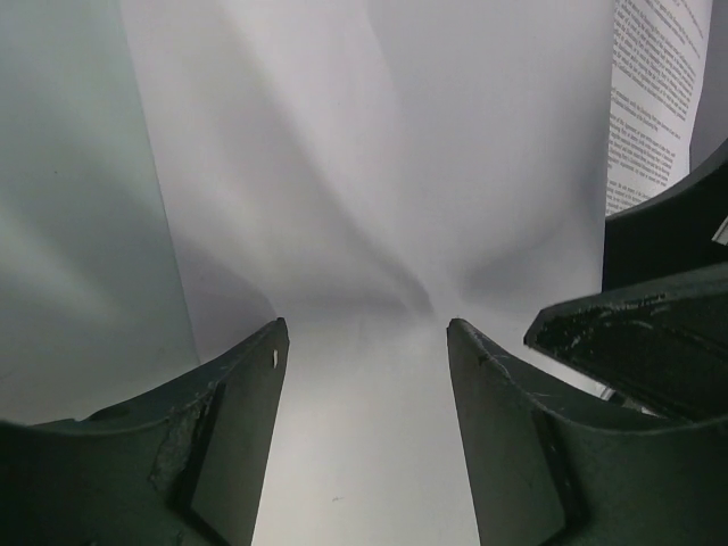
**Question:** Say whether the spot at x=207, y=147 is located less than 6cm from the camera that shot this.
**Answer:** no

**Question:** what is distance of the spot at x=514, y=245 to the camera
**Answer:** 20.9cm

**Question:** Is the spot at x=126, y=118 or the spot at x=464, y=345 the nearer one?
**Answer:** the spot at x=126, y=118

